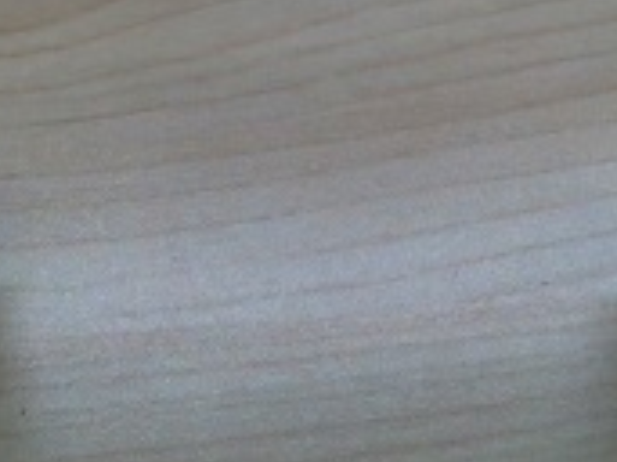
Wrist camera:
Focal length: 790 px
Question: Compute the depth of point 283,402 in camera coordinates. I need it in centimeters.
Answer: 9.8 centimeters

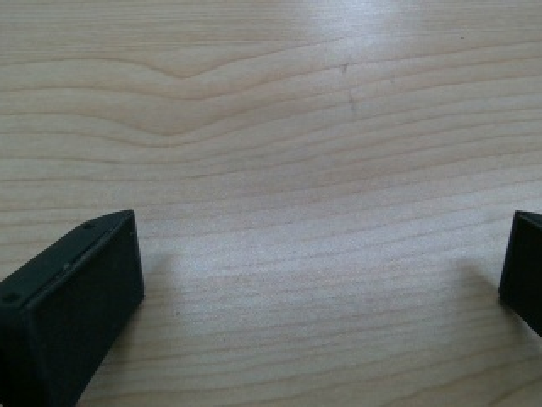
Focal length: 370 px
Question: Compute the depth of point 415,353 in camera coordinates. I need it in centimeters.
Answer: 9.0 centimeters

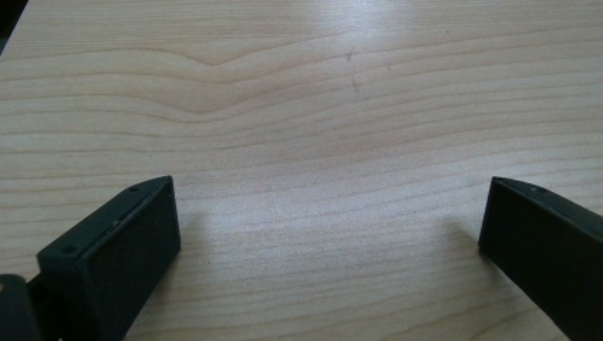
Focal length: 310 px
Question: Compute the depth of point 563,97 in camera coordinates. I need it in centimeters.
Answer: 12.3 centimeters

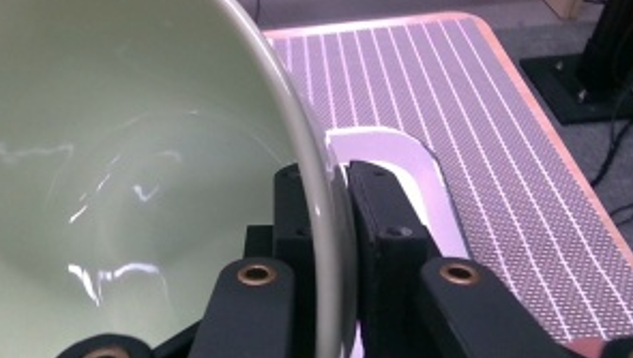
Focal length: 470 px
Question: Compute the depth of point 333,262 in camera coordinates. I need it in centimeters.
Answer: 7.2 centimeters

